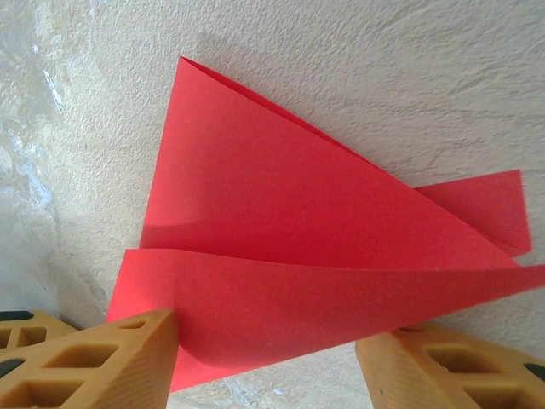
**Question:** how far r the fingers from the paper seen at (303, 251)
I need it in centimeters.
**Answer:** 2.6 cm

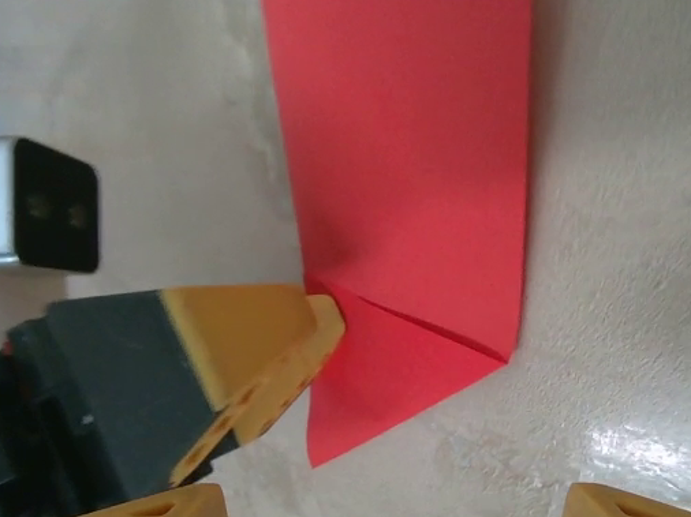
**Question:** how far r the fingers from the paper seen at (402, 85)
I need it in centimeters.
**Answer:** 10.8 cm

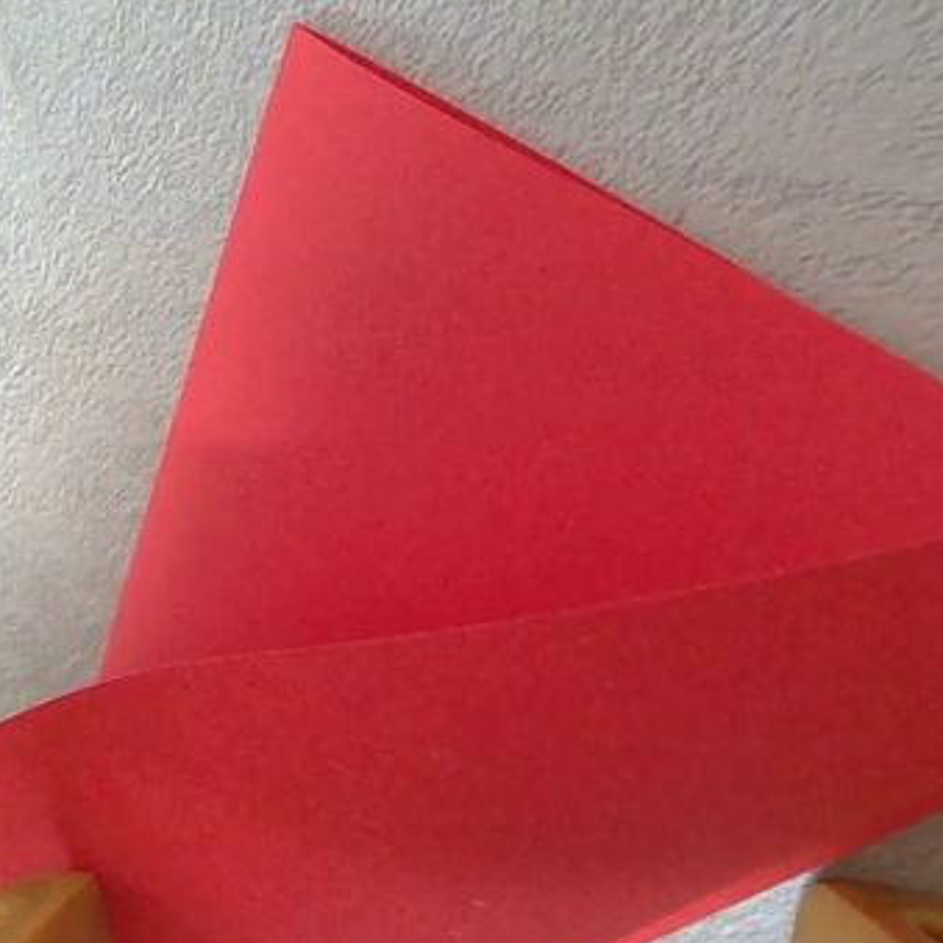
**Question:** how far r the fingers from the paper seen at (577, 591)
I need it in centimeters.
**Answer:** 3.1 cm

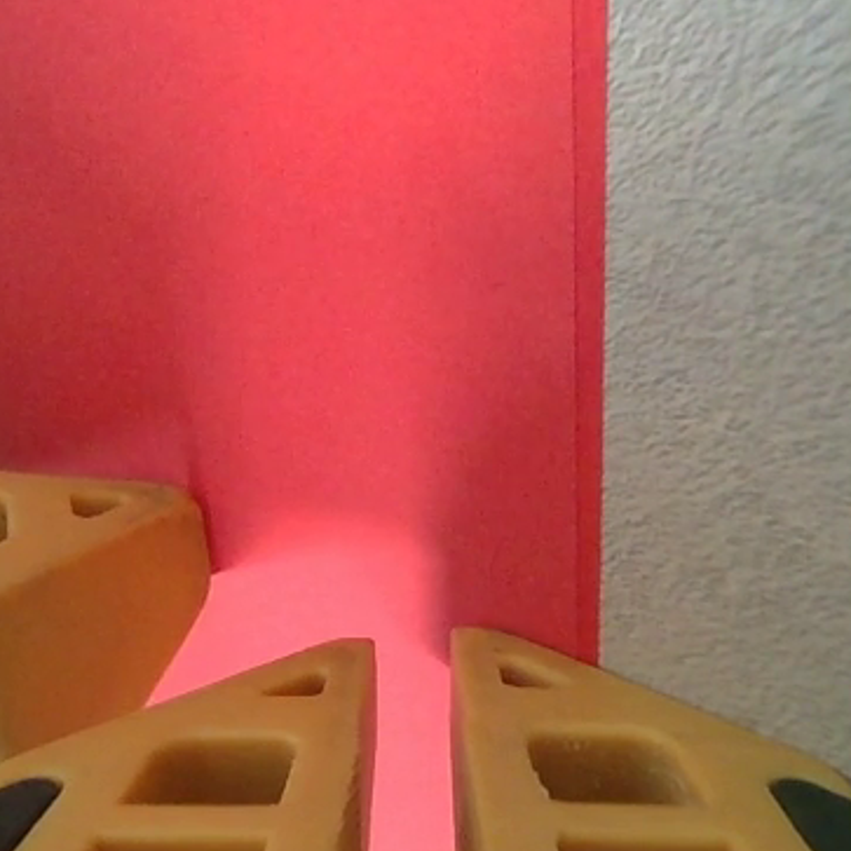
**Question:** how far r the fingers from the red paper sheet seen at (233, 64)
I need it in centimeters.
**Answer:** 6.2 cm

